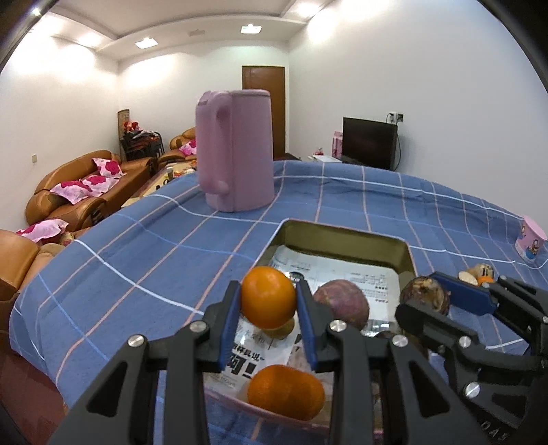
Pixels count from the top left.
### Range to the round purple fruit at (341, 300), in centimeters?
13.9 cm.

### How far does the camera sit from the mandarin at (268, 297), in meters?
0.108 m.

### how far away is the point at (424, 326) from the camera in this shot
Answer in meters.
0.079 m.

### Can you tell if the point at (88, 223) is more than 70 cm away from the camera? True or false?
True.

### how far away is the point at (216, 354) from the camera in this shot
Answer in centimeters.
6.7 cm.

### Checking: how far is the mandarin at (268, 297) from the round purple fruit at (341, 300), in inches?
2.5 in.

